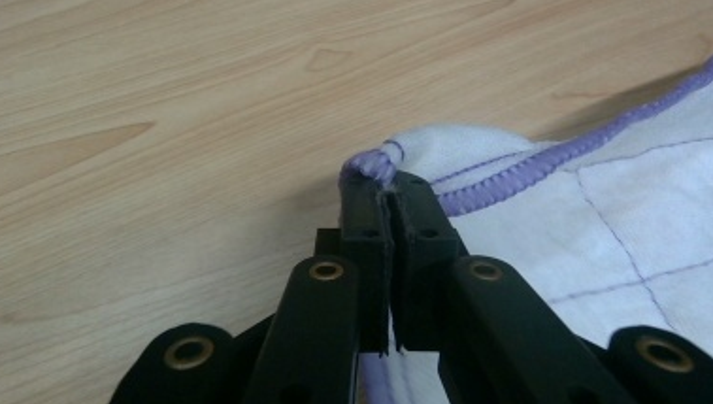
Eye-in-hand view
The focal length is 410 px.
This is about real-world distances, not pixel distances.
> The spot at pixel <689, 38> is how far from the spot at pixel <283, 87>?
19.6 cm
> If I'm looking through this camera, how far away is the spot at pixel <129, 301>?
12.0 cm
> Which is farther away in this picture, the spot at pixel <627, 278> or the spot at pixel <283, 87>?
the spot at pixel <283, 87>
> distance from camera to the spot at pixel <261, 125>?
15.3 cm
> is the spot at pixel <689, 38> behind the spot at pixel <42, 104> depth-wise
yes
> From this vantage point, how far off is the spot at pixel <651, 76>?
18.5 cm
